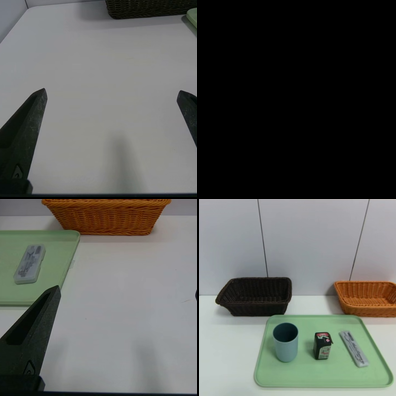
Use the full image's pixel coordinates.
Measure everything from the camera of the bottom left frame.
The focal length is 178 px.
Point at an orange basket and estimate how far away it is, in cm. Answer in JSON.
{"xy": [105, 217], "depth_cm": 41.1}
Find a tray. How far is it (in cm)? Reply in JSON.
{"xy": [4, 289], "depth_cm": 29.2}
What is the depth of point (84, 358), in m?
0.201
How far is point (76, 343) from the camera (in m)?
0.215
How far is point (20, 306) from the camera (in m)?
0.263
